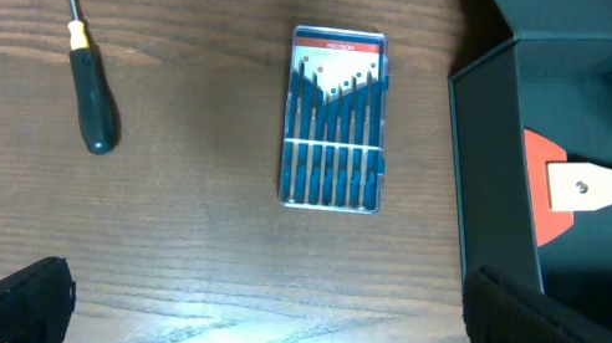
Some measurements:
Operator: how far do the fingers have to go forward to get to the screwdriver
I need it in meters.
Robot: About 0.189 m
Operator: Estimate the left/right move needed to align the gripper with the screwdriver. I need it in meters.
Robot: Left by 0.121 m
